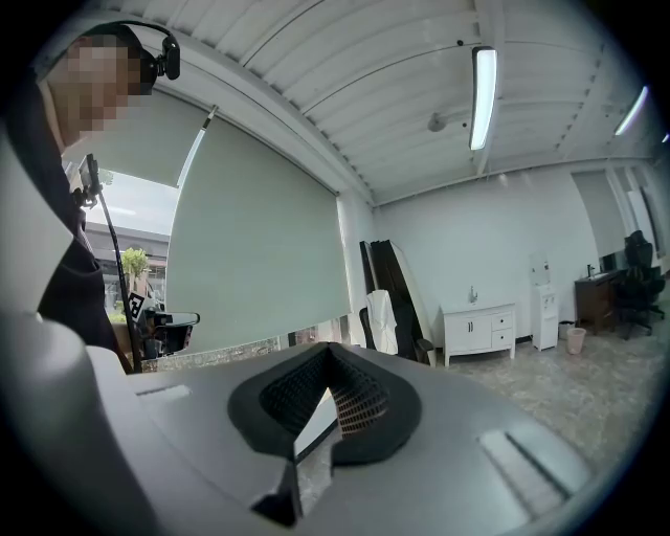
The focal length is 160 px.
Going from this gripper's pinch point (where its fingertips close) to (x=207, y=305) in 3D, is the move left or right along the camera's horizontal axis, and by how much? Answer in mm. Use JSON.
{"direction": "left", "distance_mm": 688}

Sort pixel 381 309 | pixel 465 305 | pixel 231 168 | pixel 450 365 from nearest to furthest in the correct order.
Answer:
pixel 231 168
pixel 381 309
pixel 450 365
pixel 465 305

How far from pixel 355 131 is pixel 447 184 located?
6.010 ft

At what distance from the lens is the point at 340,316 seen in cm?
200.8

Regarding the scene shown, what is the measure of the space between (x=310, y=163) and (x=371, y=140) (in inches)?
33.08

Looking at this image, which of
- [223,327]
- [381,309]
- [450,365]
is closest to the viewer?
[223,327]

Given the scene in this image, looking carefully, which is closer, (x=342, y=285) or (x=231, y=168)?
(x=231, y=168)

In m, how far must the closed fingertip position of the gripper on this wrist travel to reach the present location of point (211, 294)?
0.964

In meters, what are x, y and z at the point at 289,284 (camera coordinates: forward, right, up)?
(1.281, -0.340, -0.173)

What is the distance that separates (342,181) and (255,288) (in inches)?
68.80

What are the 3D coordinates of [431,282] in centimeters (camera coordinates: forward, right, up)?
(236.0, 169.5, -31.3)

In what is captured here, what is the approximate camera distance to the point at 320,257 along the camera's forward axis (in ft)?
5.547

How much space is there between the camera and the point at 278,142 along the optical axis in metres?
1.268

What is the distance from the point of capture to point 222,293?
83.4cm

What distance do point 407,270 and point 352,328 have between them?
47.24 inches

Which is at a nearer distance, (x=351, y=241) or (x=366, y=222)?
(x=351, y=241)

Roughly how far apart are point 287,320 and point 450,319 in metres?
2.076

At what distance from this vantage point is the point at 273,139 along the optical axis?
1221 millimetres

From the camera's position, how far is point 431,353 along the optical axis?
1865mm

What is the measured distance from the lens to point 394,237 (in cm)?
279.1

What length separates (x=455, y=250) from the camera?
217.6 cm

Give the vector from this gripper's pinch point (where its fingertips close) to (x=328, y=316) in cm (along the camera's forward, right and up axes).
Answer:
(151.9, -1.6, -51.4)

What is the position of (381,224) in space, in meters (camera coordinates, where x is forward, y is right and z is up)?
(2.939, 0.997, 0.758)

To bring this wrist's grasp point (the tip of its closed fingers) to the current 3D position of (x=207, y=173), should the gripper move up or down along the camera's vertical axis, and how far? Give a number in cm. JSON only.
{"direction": "up", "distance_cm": 65.6}

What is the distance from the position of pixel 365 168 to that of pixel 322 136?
0.874 m

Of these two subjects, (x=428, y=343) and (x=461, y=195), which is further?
(x=461, y=195)

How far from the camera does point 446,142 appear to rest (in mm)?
1542
